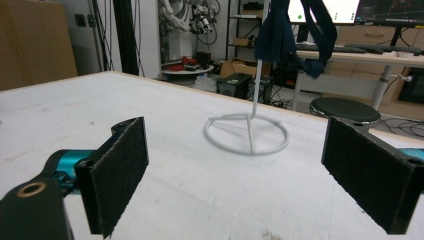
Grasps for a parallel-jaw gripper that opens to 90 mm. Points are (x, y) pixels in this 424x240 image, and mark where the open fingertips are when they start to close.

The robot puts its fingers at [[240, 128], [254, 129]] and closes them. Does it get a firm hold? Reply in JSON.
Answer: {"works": true}

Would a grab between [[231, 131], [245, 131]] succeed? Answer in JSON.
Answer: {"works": false, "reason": "finger_hits_object"}

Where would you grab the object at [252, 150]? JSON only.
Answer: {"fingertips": [[240, 136], [257, 137]]}

